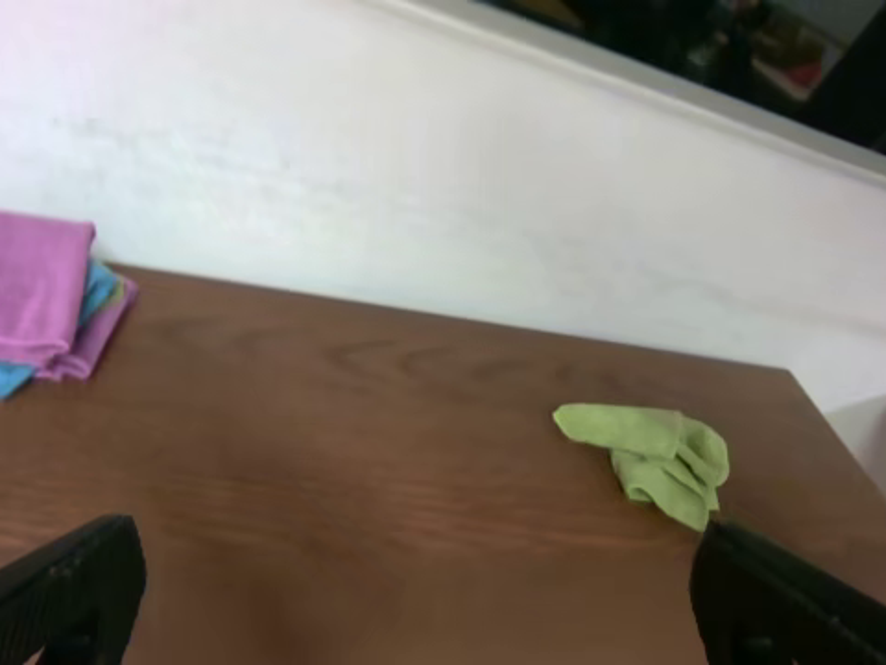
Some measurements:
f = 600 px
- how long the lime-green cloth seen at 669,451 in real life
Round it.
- approximately 0.24 m
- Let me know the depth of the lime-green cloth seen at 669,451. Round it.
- approximately 0.77 m
